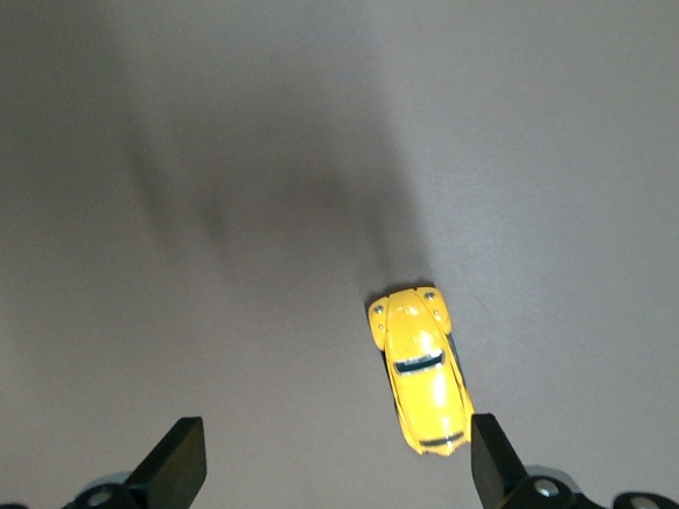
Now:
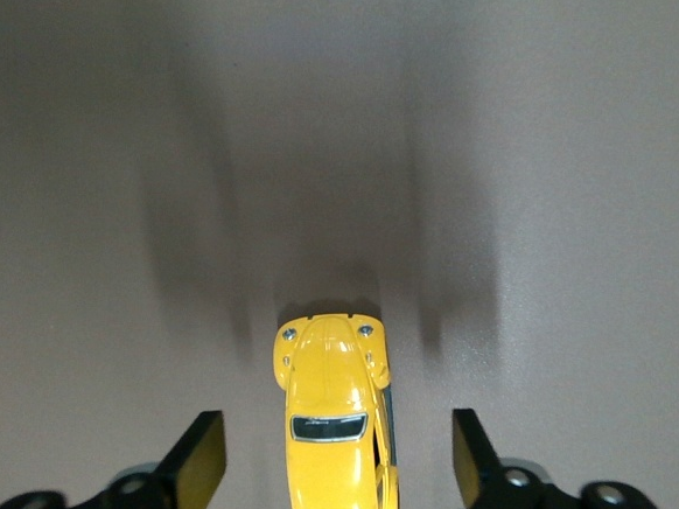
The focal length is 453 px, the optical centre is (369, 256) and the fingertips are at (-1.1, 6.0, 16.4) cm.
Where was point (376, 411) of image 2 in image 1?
[448, 348]
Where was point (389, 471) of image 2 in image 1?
[463, 388]
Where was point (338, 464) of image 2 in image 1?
[432, 385]
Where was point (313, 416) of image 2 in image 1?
[407, 358]
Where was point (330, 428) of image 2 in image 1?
[420, 364]
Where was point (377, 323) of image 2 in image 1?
[435, 290]
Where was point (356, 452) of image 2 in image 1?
[442, 375]
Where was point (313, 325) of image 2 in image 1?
[392, 300]
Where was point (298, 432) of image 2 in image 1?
[400, 370]
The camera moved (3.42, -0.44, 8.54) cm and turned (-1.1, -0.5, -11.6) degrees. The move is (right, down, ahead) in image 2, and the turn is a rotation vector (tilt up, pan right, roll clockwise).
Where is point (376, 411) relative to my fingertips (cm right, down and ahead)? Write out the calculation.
Same point in image 1: (448, 348)
Lens distortion: small
Without the rotation = (448, 348) rotated by (1.1, 0.5, 11.6) degrees = (433, 353)
Parallax in y = 353 - 411 = -58 px
Pixels from centre = 353 - 256 = 97 px
Depth = (focal length * move down - pixels from centre * move ahead) / parallax = (453 * (-0.44) - 97 * 8.54) / (-58) = (-199.32 - 828.38) / (-58) = -1027.7 / (-58) = 17.7 cm
Right of the camera = (x - centre x) * depth / focal length = (376 - 369) * 17.7 / 453 = 0.3 cm
Down from the camera = (y - centre y) * depth / focal length = (411 - 256) * 17.7 / 453 = 6.1 cm
From the fingertips = (right, down, depth) - fingertips = (0.3, 6.1, 17.7) - (-1.1, 6.0, 16.4) = (1.4, 0.1, 1.3) cm
If I closed now, would that point be between the fingertips? maybe
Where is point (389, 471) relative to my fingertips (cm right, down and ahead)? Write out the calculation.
Same point in image 1: (463, 388)
Lens distortion: small
Without the rotation = (463, 388) rotated by (1.1, 0.5, 11.6) degrees = (439, 395)
Parallax in y = 395 - 471 = -76 px
Pixels from centre = 395 - 256 = 139 px
Depth = (focal length * move down - pixels from centre * move ahead) / parallax = (453 * (-0.44) - 139 * 8.54) / (-76) = (-199.32 - 1187.06) / (-76) = -1386.38 / (-76) = 18.2 cm
Right of the camera = (x - centre x) * depth / focal length = (389 - 369) * 18.2 / 453 = 0.8 cm
Down from the camera = (y - centre y) * depth / focal length = (471 - 256) * 18.2 / 453 = 8.6 cm
From the fingertips = (right, down, depth) - fingertips = (0.8, 8.6, 18.2) - (-1.1, 6.0, 16.4) = (1.9, 2.6, 1.8) cm
If I closed now, would that point be between the fingertips? no
